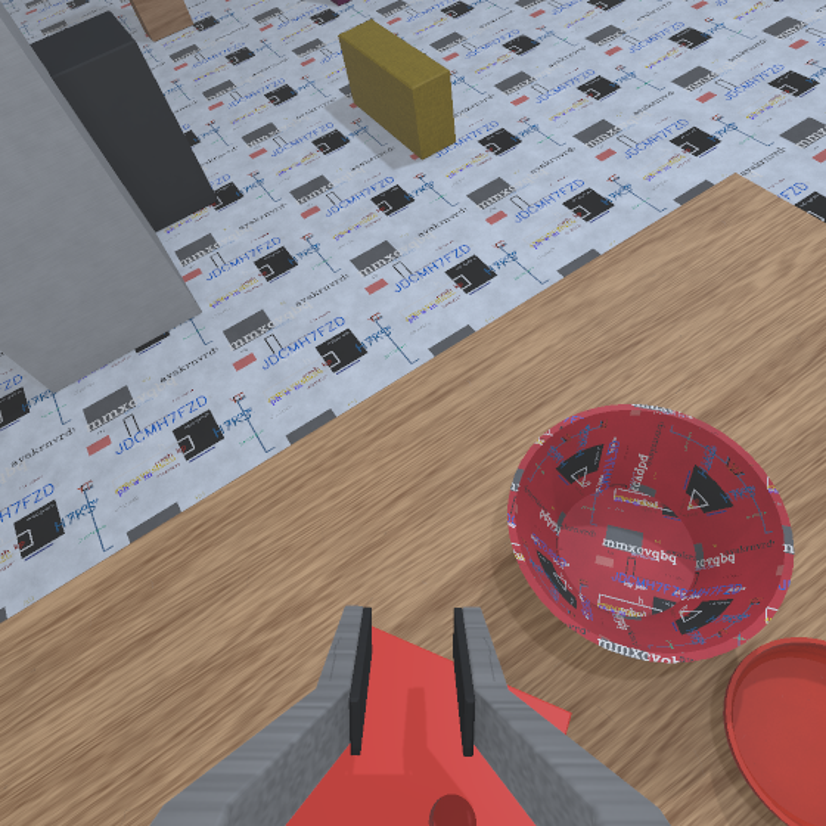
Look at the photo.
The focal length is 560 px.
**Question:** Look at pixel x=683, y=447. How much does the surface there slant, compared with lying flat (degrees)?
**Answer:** 63°

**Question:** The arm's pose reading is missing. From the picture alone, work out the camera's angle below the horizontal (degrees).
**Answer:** 58°

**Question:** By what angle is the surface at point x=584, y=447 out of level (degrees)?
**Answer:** 63°

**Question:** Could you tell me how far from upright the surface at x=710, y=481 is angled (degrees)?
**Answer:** 27°

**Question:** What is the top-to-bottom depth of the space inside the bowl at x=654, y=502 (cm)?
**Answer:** 5 cm

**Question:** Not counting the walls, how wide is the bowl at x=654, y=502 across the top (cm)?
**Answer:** 12 cm

